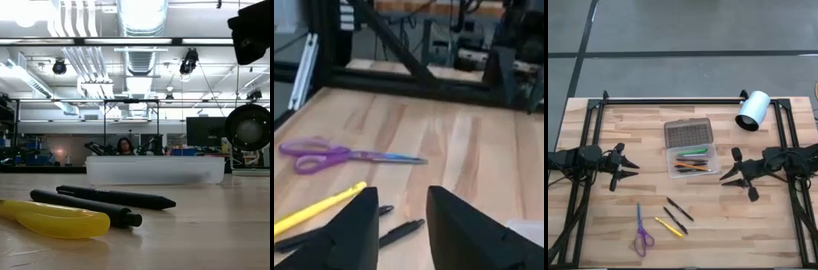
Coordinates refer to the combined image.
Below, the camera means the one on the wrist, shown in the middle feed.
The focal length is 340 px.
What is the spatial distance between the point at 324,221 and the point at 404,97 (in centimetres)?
34.9

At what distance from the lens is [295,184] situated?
1.400 feet

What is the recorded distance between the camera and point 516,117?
2.042 feet

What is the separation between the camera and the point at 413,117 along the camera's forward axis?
1.974 ft

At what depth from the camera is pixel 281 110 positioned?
0.608 metres

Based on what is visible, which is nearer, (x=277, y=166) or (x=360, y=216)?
(x=360, y=216)

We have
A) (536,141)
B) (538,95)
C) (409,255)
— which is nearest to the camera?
(409,255)

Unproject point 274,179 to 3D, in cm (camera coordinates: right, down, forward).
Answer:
(-17.6, 5.8, 43.5)

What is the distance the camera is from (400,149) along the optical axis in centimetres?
51.2

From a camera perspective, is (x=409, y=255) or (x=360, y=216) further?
(x=409, y=255)

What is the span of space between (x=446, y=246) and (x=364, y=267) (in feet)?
0.092

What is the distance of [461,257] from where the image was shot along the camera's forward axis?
0.078m

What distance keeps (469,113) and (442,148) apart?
0.425ft

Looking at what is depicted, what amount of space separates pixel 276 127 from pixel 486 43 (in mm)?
347

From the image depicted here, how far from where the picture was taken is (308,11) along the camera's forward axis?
638 mm

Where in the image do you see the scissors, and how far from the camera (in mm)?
(342,153), 482 mm

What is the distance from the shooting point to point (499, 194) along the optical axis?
1.428 ft

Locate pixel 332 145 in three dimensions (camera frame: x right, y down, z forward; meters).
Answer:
(-0.114, 0.016, 0.503)
